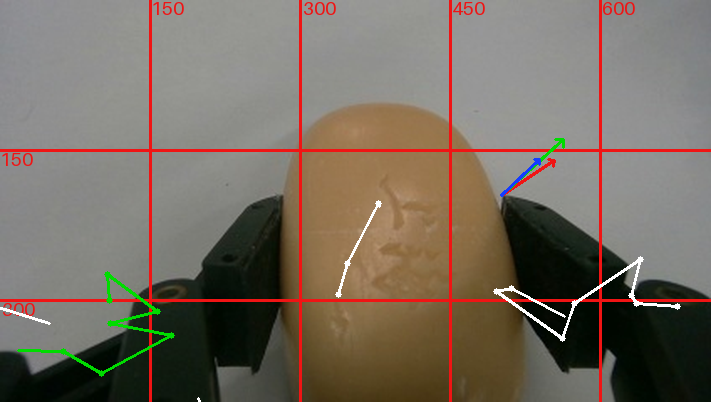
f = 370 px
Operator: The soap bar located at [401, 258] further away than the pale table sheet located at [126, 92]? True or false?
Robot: False
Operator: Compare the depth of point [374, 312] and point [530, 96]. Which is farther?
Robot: point [530, 96]
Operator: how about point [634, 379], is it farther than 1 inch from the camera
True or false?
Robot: True
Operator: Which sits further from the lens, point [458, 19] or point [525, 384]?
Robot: point [458, 19]
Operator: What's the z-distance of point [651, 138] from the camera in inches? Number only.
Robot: 5.2
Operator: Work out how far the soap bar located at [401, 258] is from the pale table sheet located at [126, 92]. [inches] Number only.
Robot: 4.9
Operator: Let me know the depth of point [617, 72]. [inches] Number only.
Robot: 5.7
